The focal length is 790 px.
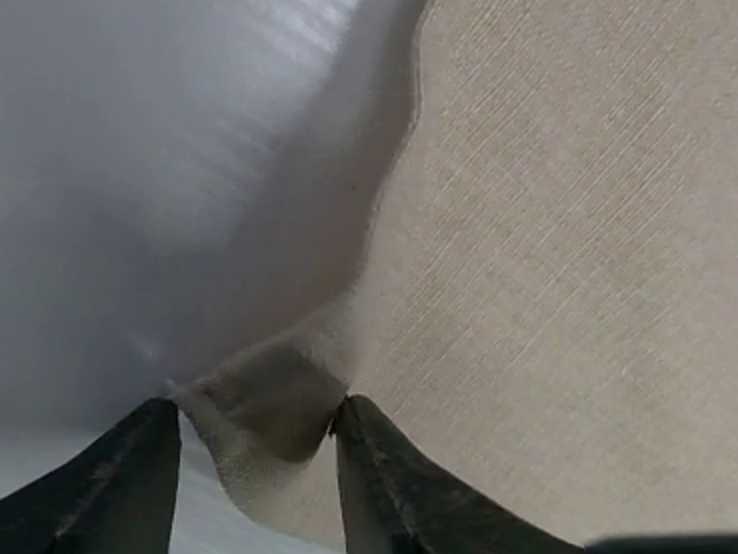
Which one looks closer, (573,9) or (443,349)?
(573,9)

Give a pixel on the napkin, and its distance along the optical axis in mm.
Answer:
(641, 195), 162 mm

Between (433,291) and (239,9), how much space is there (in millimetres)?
64

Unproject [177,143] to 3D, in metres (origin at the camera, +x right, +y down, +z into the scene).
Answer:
(-0.031, -0.021, 0.124)

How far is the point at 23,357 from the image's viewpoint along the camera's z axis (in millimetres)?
129

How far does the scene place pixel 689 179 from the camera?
6.46 inches

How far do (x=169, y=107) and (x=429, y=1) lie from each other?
0.04 m

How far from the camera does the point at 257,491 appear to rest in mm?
94

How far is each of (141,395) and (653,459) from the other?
127mm

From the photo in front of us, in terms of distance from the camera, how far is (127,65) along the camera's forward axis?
0.12 meters

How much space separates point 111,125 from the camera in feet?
0.39

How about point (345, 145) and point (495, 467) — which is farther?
point (495, 467)

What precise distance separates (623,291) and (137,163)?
10.4 cm

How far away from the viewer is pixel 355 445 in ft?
0.42

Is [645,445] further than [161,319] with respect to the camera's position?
Yes

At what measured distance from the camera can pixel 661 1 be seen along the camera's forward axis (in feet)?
0.47

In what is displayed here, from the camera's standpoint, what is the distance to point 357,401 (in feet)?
0.50

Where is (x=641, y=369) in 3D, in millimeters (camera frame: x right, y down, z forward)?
(61, 21, 182)
